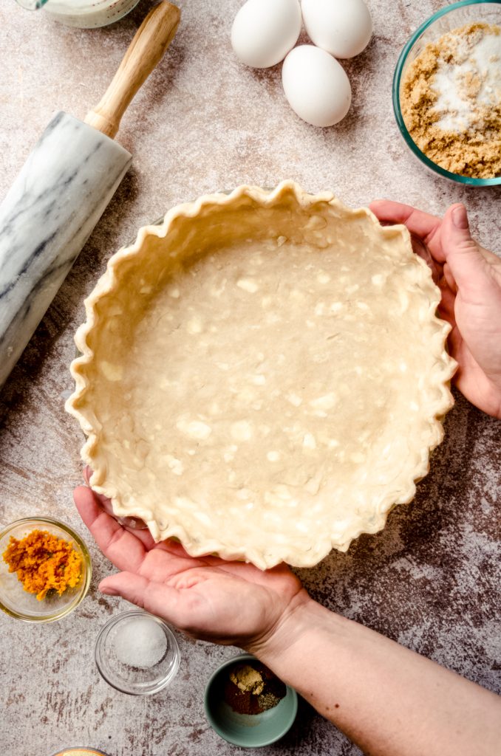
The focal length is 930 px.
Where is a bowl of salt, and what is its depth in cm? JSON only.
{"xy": [137, 653], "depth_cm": 64.4}
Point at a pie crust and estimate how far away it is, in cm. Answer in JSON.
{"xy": [263, 375], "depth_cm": 60.0}
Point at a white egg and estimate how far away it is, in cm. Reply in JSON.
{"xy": [315, 86], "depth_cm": 60.3}
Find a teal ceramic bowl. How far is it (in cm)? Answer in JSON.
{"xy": [243, 722], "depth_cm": 63.1}
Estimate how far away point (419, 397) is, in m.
0.585
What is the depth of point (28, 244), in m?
0.600
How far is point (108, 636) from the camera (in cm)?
64.8
